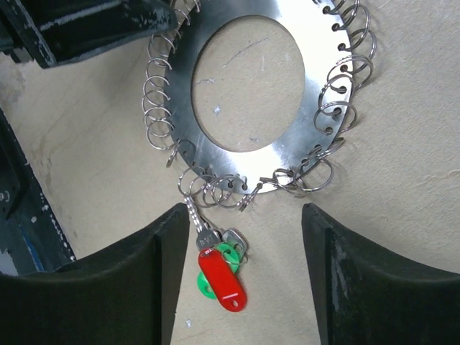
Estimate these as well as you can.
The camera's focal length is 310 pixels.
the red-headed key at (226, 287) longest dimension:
4.8 cm
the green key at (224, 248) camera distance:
21.1 cm
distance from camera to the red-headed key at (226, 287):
21.3 cm
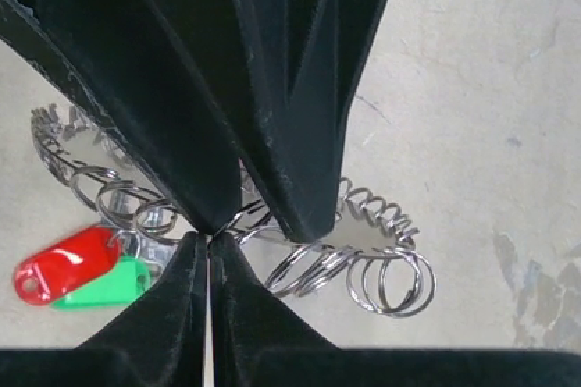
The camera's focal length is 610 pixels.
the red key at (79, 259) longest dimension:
4.8 cm
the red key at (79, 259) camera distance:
26.7 cm
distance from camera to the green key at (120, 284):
27.4 cm
